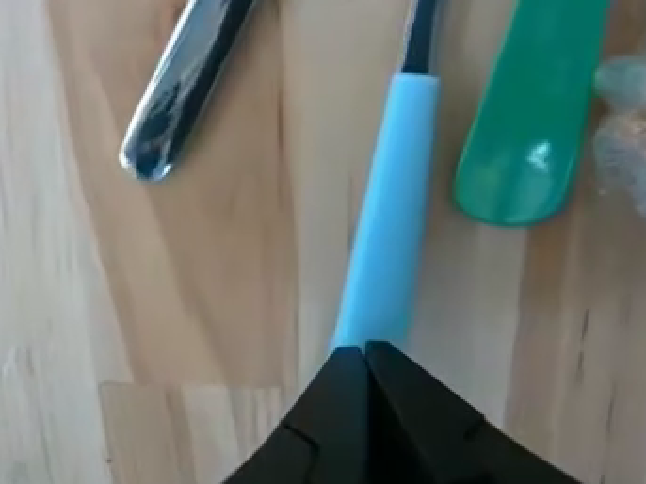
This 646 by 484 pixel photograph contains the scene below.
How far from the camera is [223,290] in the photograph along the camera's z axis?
0.396 ft

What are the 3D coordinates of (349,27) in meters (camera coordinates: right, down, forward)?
(0.004, -0.036, 0.105)

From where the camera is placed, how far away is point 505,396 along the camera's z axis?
0.13 m

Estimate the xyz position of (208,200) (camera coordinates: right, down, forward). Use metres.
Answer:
(-0.022, -0.008, 0.115)

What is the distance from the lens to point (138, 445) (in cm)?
13.2

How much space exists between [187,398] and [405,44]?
0.272 ft

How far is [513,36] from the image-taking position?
10.0 centimetres

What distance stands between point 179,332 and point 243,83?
0.168 ft

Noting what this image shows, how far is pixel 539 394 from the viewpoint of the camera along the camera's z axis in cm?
12.9

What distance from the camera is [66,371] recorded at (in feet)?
0.41

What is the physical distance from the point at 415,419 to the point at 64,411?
8.8cm

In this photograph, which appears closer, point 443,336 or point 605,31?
point 605,31

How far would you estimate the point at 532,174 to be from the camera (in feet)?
0.35

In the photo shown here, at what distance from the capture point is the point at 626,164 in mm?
96

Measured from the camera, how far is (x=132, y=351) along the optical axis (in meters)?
0.12

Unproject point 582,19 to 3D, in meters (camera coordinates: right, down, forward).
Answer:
(0.041, -0.035, 0.099)

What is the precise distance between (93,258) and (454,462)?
0.271 ft

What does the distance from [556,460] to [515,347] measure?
0.101 ft

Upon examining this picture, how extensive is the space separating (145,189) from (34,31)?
3.3 cm
